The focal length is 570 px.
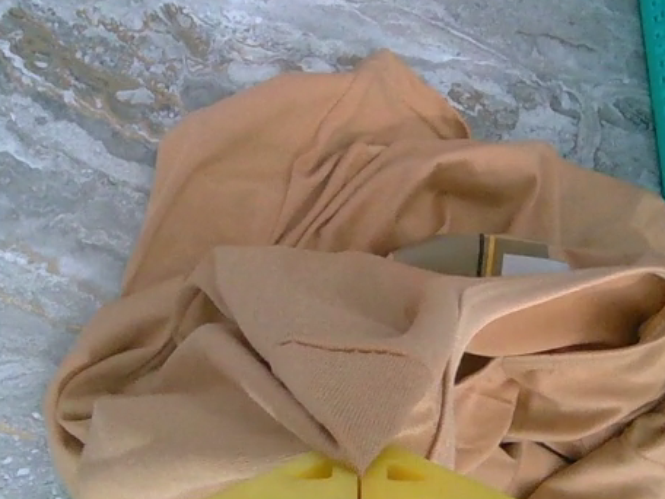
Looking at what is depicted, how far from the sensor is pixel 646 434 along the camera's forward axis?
0.258 meters

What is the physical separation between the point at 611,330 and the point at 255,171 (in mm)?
176

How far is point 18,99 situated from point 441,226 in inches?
8.17

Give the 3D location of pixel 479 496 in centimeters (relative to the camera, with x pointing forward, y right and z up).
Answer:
(7.1, 1.9, -3.1)

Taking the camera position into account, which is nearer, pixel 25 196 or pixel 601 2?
pixel 25 196

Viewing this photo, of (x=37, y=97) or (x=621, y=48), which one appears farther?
(x=621, y=48)

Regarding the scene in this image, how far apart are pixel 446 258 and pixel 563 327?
0.060 metres

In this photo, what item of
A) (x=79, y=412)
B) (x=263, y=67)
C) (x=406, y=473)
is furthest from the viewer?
(x=263, y=67)

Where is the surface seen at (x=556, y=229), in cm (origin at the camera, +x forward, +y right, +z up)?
(32.0, 12.7, 1.1)

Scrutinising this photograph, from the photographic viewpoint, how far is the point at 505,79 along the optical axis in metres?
0.348

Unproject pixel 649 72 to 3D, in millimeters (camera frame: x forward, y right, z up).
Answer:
(385, 217, 121)

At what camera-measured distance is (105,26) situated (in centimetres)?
27.0

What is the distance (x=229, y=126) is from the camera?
0.267m

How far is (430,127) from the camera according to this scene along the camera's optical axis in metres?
0.312

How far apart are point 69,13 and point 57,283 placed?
0.123 m

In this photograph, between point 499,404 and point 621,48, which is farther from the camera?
point 621,48

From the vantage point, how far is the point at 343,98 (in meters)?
0.290

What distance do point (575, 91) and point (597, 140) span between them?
0.035 meters

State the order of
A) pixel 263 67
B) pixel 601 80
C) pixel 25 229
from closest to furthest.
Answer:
pixel 25 229 → pixel 263 67 → pixel 601 80

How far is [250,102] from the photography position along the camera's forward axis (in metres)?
0.271

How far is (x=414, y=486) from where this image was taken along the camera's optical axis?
74mm

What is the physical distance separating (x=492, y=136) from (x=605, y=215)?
0.085m

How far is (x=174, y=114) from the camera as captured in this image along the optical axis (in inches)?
10.84
